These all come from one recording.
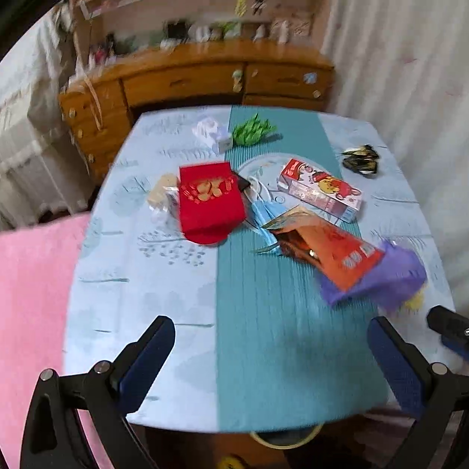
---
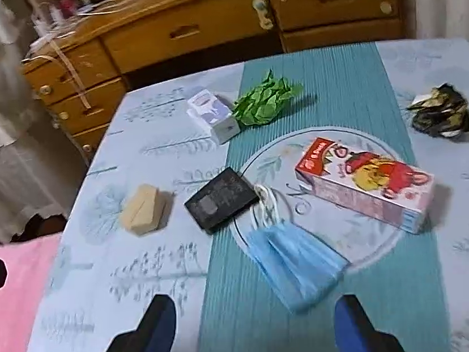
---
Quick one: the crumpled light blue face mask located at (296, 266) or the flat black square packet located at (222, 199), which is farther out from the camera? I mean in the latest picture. flat black square packet
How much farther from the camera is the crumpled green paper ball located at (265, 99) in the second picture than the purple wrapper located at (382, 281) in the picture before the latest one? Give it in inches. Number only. 7.9
